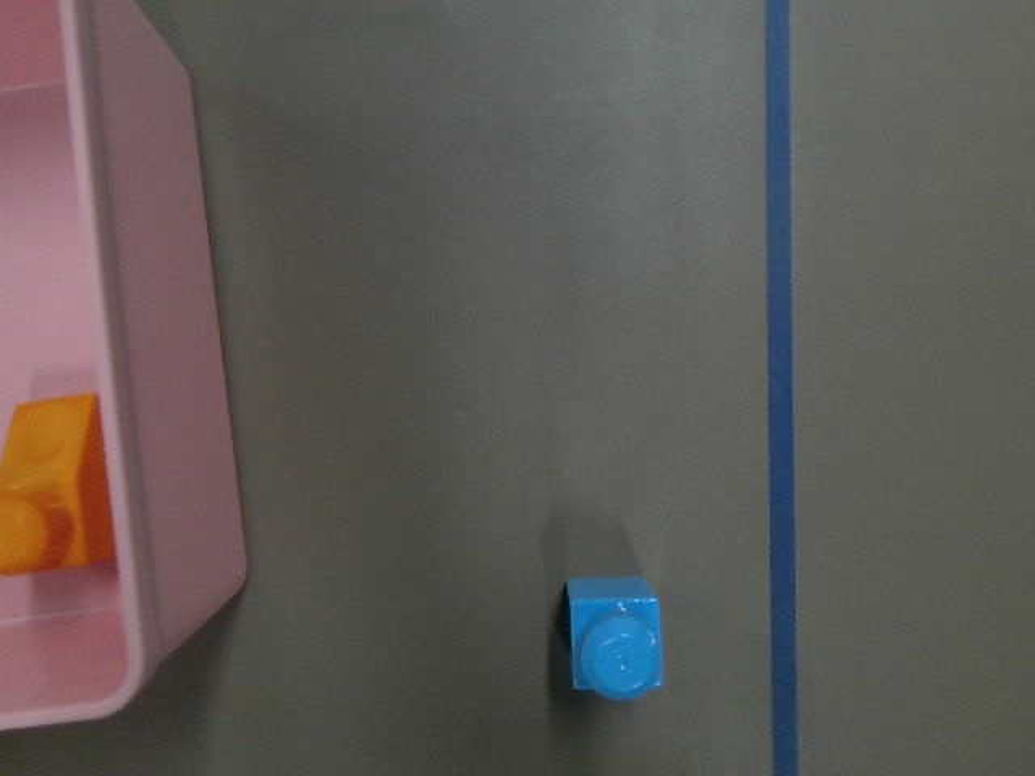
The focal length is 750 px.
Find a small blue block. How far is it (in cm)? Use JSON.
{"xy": [616, 610], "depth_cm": 25.9}
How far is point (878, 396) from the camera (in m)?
0.30
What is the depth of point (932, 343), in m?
0.30
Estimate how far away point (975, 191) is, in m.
0.30
